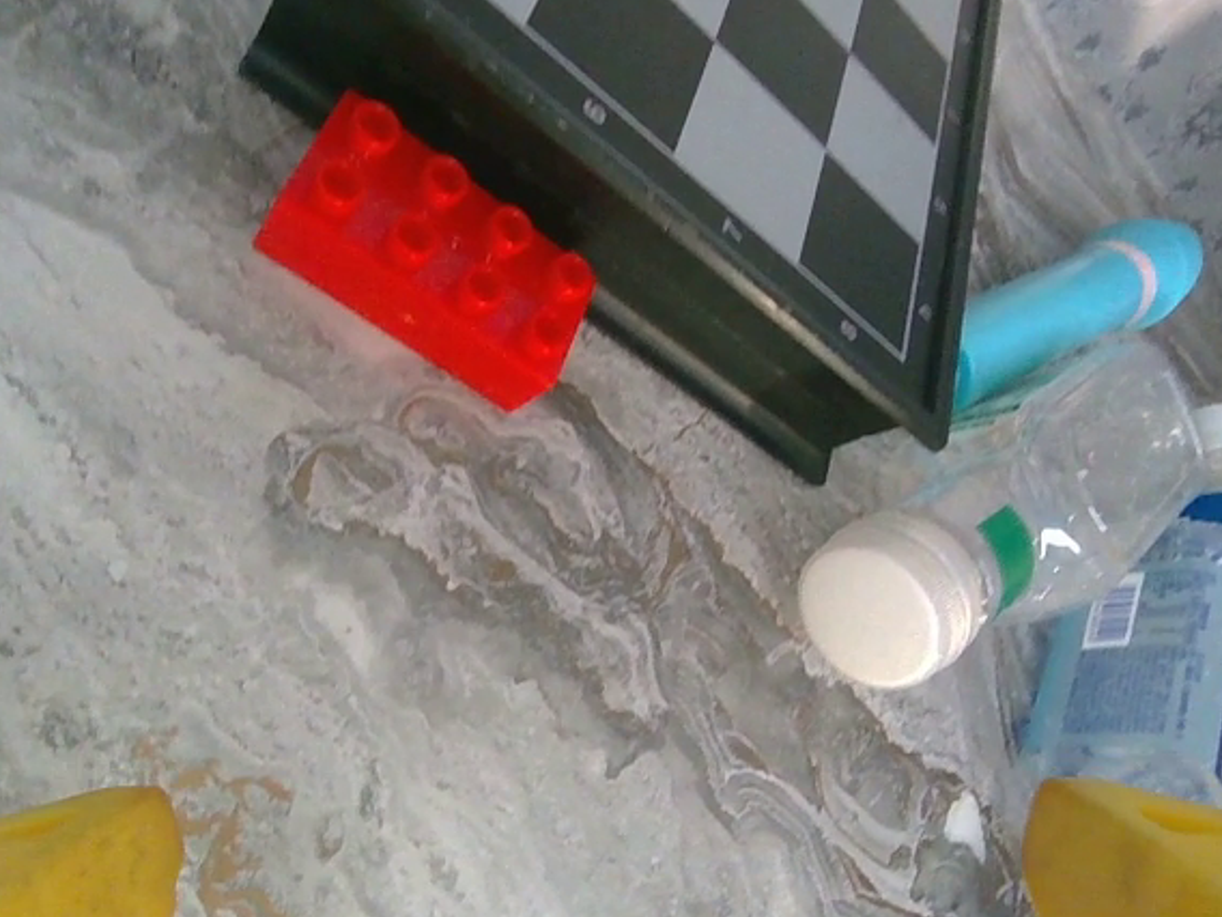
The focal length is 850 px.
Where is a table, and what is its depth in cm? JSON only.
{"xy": [317, 707], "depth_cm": 15.4}
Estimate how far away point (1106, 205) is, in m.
0.422
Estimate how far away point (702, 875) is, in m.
0.195
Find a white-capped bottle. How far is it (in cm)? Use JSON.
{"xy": [1048, 513], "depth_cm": 21.7}
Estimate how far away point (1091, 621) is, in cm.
28.5
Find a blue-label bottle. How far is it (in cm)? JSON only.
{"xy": [1156, 664], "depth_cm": 25.8}
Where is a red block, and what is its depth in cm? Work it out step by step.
Position in the image: (424, 244)
Edges: (300, 163), (572, 341)
Span in the image = √((572 − 300)² + (341 − 163)²) = 325 px
Physical span ≈ 6.1 cm
Distance = focal length × physical span ÷ span in the image = 850 × 6.1 ÷ 325 = 16.0 cm
